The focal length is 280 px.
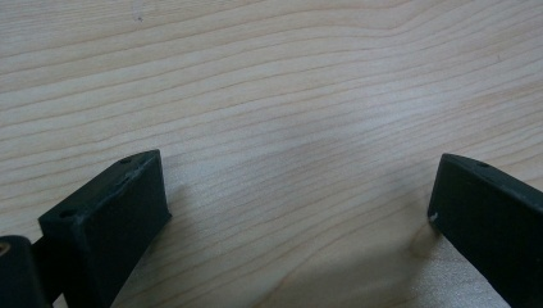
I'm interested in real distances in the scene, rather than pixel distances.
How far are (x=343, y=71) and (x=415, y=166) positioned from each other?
0.050 meters

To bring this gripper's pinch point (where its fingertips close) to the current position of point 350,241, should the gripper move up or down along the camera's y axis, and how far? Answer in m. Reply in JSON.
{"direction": "down", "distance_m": 0.022}

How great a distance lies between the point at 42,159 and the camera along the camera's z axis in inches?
4.12

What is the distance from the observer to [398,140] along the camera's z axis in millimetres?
109

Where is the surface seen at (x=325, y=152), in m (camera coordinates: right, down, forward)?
(0.021, -0.001, 0.107)

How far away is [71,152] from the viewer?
0.106 m

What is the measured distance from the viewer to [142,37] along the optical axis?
0.429 ft

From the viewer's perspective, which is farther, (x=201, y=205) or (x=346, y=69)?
(x=346, y=69)

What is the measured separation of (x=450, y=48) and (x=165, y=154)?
136mm

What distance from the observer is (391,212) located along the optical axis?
0.320 ft

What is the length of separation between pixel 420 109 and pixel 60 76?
0.155 m

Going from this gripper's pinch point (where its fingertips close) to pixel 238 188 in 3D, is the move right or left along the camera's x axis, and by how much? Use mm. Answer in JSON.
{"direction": "left", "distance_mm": 21}

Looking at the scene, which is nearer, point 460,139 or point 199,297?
point 199,297

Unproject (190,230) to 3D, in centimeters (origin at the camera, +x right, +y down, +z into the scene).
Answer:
(-2.8, 2.6, 9.4)

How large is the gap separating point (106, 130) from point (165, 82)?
3.1 cm

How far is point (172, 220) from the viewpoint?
3.77 inches

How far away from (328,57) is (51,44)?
5.06 inches

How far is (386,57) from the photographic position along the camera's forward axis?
127 millimetres

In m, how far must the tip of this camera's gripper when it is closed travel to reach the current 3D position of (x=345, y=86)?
0.043

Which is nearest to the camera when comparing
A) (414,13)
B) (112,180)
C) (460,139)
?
(112,180)

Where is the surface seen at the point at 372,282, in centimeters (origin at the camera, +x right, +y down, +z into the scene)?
(3.2, 4.1, 8.8)

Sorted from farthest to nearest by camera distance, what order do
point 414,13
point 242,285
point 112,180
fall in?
1. point 414,13
2. point 242,285
3. point 112,180

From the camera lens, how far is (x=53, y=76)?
0.396 ft

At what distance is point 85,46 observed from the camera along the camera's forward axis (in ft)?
0.421

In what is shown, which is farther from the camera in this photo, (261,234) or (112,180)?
(261,234)

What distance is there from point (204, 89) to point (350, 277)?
0.091 m

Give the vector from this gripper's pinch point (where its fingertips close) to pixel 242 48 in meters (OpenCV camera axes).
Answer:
(-0.023, -0.057, 0.015)
